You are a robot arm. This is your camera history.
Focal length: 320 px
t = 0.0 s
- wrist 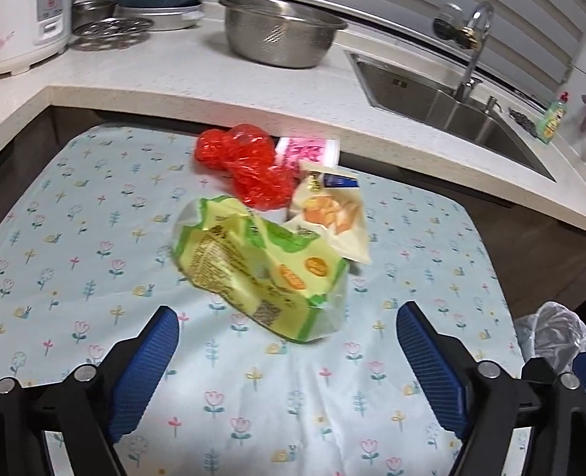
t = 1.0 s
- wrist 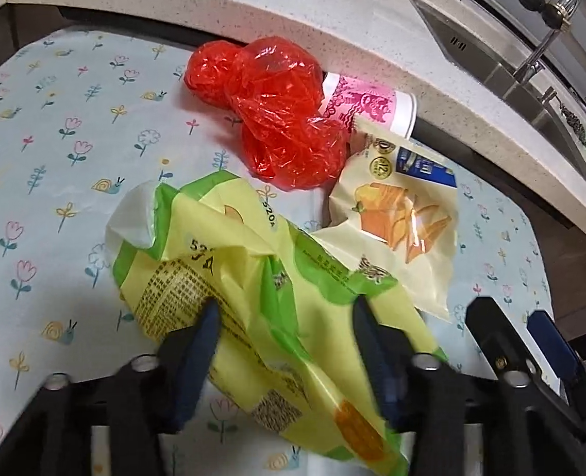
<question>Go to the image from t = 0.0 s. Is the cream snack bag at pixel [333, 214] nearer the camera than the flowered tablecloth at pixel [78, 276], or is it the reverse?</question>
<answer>the flowered tablecloth</answer>
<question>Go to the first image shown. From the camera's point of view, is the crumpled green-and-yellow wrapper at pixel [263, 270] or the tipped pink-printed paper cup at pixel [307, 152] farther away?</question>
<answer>the tipped pink-printed paper cup</answer>
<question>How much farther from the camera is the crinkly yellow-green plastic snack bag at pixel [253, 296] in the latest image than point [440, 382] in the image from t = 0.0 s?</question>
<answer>2 cm</answer>
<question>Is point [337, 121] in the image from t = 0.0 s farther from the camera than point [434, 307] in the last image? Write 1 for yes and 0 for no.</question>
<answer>1</answer>
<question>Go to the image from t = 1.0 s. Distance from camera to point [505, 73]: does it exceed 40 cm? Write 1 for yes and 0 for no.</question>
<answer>1</answer>
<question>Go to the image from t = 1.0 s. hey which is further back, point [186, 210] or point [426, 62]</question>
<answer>point [426, 62]</answer>
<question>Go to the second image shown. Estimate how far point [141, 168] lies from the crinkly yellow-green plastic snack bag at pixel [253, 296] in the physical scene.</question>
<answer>~14 cm</answer>
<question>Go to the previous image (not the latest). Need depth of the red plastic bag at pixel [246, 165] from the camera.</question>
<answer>~35 cm</answer>
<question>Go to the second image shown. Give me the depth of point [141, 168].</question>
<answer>~19 cm</answer>
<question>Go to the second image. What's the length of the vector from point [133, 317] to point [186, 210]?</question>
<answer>~9 cm</answer>
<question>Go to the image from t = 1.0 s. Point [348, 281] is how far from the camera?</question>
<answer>~15 cm</answer>
